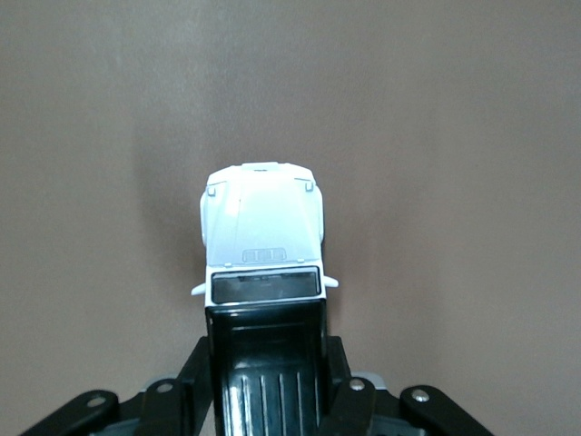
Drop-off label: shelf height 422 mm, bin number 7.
Q1. What distance is the spot at pixel (408, 343) from the camera at? Roughly is fine. Say it as you would aloud.
A1. Eighteen centimetres

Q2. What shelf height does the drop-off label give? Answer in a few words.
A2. 422 mm

Q3. How far does the camera sit from the spot at pixel (189, 96)? Roughly is fine. Say it as you would aloud.
A3. Sixteen centimetres

Q4. I need the depth offset of the spot at pixel (164, 64) relative to the white jeep toy located at (260, 235), please. Roughly is fine. Say it as you would aloud.
A4. Two centimetres

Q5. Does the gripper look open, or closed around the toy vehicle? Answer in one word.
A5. Closed

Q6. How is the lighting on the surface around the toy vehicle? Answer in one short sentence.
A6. The lighting is soft and a bit dim, with faint shadows beside the vehicle.

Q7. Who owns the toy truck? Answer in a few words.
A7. Can't tell from the photo

